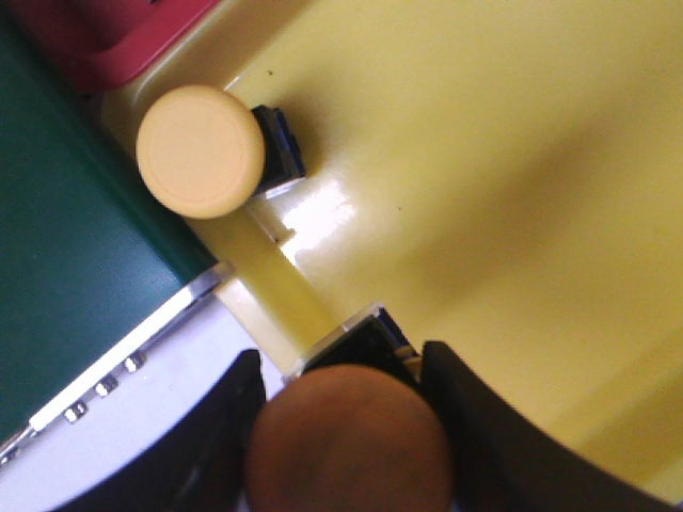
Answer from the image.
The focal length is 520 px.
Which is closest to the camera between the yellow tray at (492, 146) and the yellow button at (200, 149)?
the yellow button
